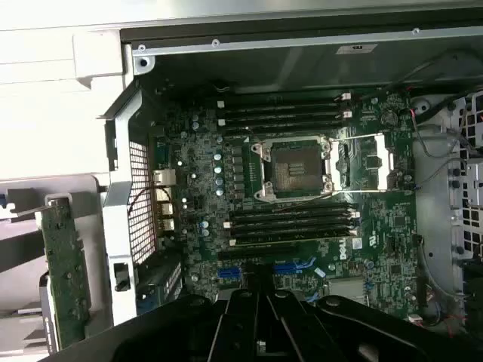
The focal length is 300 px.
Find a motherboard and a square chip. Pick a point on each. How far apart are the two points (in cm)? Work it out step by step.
Motherboard: at (294, 182), depth ≈ 34.8 cm
Square chip: at (296, 162), depth ≈ 34.8 cm
Difference in the image plane ≈ 2.4 cm
Depth difference = 34.8 − 34.8 = 0.0 cm
Total distance = √(difference in the image plane² + depth difference²) = √(2.4² + 0.0²) = 2.4 cm
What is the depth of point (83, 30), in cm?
36.0
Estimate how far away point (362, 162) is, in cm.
35.1
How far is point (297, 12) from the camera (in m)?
0.357
